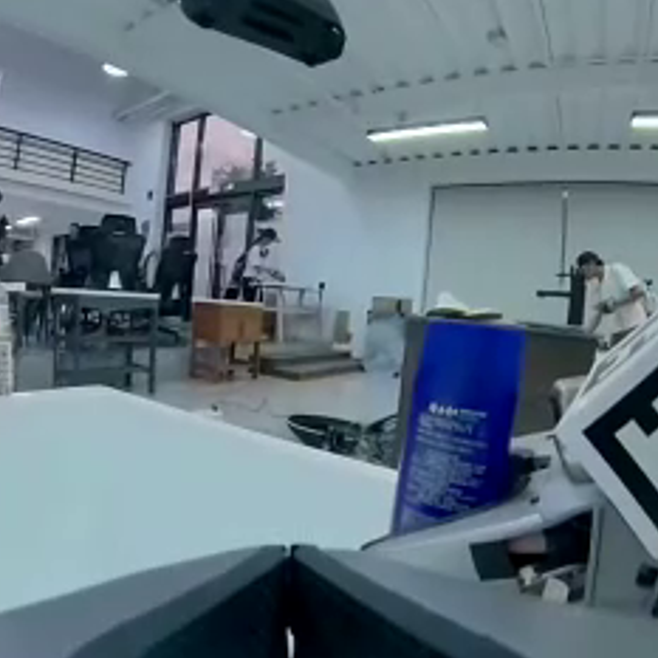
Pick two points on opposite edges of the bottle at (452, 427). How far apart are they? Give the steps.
True span ≈ 5.7 cm
Opposite edges: (404, 423), (511, 433)
Span in the image = √((511 - 404)² + (433 - 423)²) = 107 px
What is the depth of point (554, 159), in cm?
419.3
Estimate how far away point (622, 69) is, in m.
2.44
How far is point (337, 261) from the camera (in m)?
5.58
